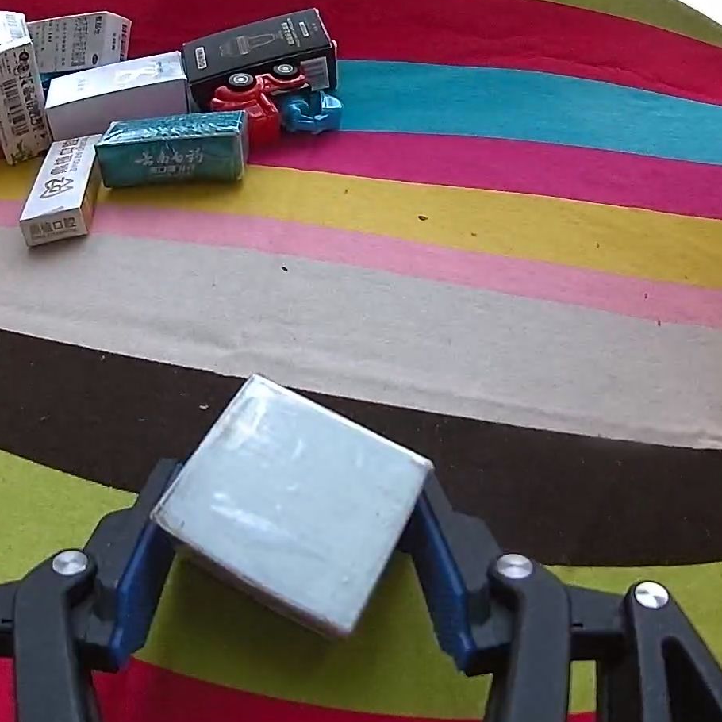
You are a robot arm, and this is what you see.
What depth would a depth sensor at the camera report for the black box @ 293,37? 22.4 cm
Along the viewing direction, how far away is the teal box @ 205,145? 20.5 cm
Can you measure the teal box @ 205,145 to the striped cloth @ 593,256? 17.8 cm
